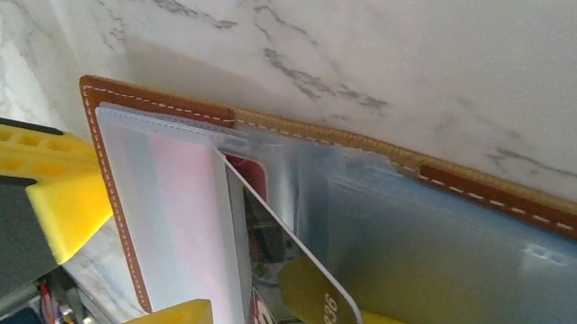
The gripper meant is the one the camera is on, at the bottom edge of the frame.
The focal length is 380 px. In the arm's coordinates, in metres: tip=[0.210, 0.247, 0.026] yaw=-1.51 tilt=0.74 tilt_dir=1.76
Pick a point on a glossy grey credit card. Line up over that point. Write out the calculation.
Glossy grey credit card: pixel (307, 272)
Going straight down, the gripper lands at: (268, 320)
Error right in the picture ~ 0.013 m
Error up in the picture ~ 0.026 m
Picture right, in the arm's axes = (cos(yaw), sin(yaw)) = (cos(-1.51), sin(-1.51)) = (0.061, -0.998)
Picture up, in the arm's axes = (-sin(yaw), cos(yaw)) = (0.998, 0.061)
Move = error right * picture right + error up * picture up = 0.013 * (0.061, -0.998) + 0.026 * (0.998, 0.061) = (0.027, -0.011) m
Goal = tip + move = (0.210, 0.247) + (0.027, -0.011) = (0.237, 0.236) m
Distance to move = sqrt(0.027**2 + (-0.011)**2) = 0.029 m
Lined up to begin with (within 0.02 m)? 0.029 >= 0.02, so no
